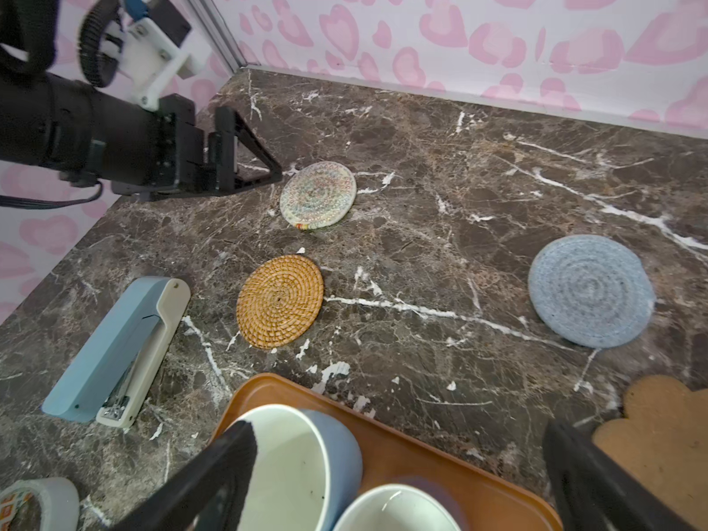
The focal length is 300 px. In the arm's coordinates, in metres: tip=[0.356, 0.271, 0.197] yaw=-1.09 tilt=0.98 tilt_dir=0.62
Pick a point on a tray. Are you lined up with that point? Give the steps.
Tray: at (492, 504)
Where the gripper would land if lowered straight down: (439, 438)
Error right in the picture ~ 0.038 m
Error up in the picture ~ -0.041 m
Picture right, in the arm's axes = (cos(yaw), sin(yaw)) = (cos(-1.09), sin(-1.09)) = (0.462, -0.887)
Picture up, in the arm's axes = (-sin(yaw), cos(yaw)) = (0.887, 0.462)
Move = error right * picture right + error up * picture up = 0.038 * (0.462, -0.887) + (-0.041) * (0.887, 0.462) = (-0.019, -0.053) m
Goal = tip + move = (0.356, 0.271) + (-0.019, -0.053) = (0.337, 0.218) m
Length of the move = sqrt((-0.019)**2 + (-0.053)**2) = 0.056 m
Lined up (within 0.02 m)? 0.056 >= 0.02, so no
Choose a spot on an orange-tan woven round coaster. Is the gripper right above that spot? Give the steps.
Orange-tan woven round coaster: at (280, 301)
Where the gripper would land if lowered straight down: (439, 438)
Error right in the picture ~ -0.170 m
Error up in the picture ~ 0.130 m
Picture right, in the arm's axes = (cos(yaw), sin(yaw)) = (cos(-1.09), sin(-1.09)) = (0.462, -0.887)
Picture up, in the arm's axes = (-sin(yaw), cos(yaw)) = (0.887, 0.462)
Move = error right * picture right + error up * picture up = -0.170 * (0.462, -0.887) + 0.130 * (0.887, 0.462) = (0.037, 0.211) m
Goal = tip + move = (0.356, 0.271) + (0.037, 0.211) = (0.393, 0.482) m
Length of the move = sqrt(0.037**2 + 0.211**2) = 0.214 m
Lined up (within 0.02 m)? 0.214 >= 0.02, so no
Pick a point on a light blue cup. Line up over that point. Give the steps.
Light blue cup: at (306, 471)
Where the gripper would land if lowered straight down: (439, 438)
Error right in the picture ~ -0.114 m
Error up in the picture ~ -0.023 m
Picture right, in the arm's axes = (cos(yaw), sin(yaw)) = (cos(-1.09), sin(-1.09)) = (0.462, -0.887)
Picture up, in the arm's axes = (-sin(yaw), cos(yaw)) = (0.887, 0.462)
Move = error right * picture right + error up * picture up = -0.114 * (0.462, -0.887) + (-0.023) * (0.887, 0.462) = (-0.073, 0.090) m
Goal = tip + move = (0.356, 0.271) + (-0.073, 0.090) = (0.283, 0.361) m
Length of the move = sqrt((-0.073)**2 + 0.090**2) = 0.116 m
Already lined up (within 0.02 m)? 0.116 >= 0.02, so no
